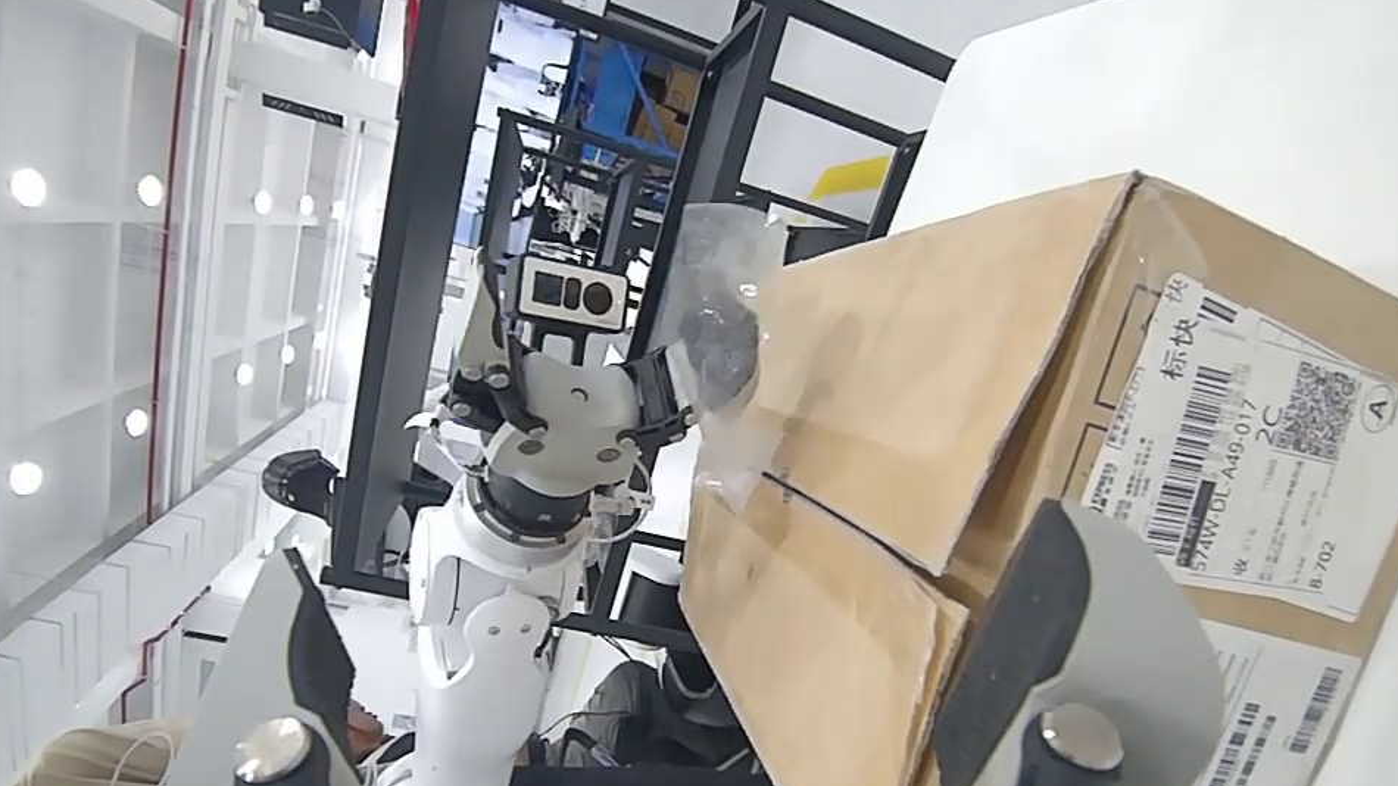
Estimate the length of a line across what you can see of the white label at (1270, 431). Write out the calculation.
Real span: about 8.3 cm
Endpoints: (1205, 585), (1309, 341)
Apparent span = sqrt((1309 - 1205)^2 + (585 - 341)^2) = 265 px
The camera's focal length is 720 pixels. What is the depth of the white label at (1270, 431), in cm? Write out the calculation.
Distance = focal length * real span / apparent span = 720 * 8.3 / 265 = 22.6 cm
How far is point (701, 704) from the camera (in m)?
1.584
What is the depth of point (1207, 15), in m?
0.345
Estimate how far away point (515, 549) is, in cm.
39.0
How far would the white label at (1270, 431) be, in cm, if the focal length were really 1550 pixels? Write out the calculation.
Distance = focal length * real span / apparent span = 1550 * 8.3 / 265 = 48.5 cm
